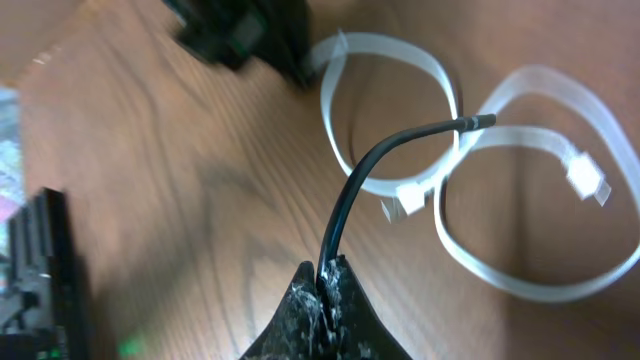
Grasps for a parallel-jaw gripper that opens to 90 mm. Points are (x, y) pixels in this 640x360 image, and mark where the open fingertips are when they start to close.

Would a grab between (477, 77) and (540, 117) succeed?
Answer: No

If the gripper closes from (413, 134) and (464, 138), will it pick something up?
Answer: Yes

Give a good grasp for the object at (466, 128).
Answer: [[421, 115], [461, 156]]

